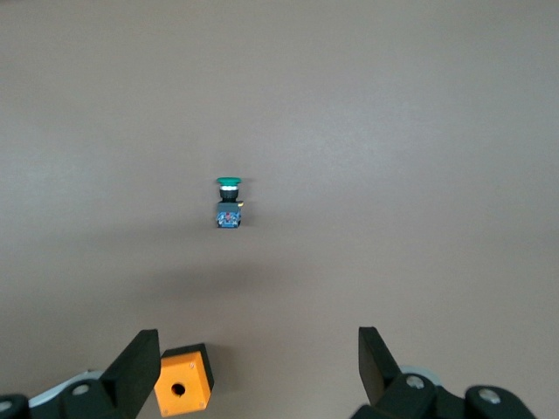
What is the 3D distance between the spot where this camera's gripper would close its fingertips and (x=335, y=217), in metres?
0.402

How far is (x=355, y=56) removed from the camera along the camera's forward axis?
52.4 cm

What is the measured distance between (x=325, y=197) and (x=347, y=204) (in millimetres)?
37

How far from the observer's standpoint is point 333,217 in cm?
55.0

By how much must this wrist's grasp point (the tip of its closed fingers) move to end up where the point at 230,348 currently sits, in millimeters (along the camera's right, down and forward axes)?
(-77, 175, 410)

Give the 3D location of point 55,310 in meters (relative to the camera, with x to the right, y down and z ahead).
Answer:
(-0.387, 0.170, 0.572)

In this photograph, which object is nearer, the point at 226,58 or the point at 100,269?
the point at 226,58

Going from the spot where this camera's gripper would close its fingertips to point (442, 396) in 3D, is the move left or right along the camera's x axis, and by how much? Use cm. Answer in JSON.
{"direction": "right", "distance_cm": 6.0}

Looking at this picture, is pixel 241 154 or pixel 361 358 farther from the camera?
pixel 241 154

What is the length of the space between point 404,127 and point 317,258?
0.253 meters

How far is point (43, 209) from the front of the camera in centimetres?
55.6

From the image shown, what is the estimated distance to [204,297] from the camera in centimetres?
56.6

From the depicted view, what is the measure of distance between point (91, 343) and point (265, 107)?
1.627ft

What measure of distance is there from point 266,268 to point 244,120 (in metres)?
0.243

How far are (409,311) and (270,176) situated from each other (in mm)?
322

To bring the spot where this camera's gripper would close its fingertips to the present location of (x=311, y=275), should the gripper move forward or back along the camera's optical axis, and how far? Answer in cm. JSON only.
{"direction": "forward", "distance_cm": 39.6}

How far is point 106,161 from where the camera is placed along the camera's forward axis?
1.796 feet

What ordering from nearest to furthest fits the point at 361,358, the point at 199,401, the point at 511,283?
the point at 361,358, the point at 199,401, the point at 511,283

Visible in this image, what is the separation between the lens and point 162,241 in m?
0.558

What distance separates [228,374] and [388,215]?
38.3 cm

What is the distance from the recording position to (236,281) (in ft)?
1.846

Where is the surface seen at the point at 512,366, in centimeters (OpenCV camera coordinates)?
(39.1, 26.4, 56.8)

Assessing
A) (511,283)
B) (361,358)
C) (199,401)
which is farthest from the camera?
(511,283)

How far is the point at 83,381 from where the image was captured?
10.8 centimetres

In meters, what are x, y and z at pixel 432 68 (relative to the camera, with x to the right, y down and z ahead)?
(0.236, -0.223, 0.524)

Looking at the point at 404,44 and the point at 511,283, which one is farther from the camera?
the point at 511,283

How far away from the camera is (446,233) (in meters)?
0.549
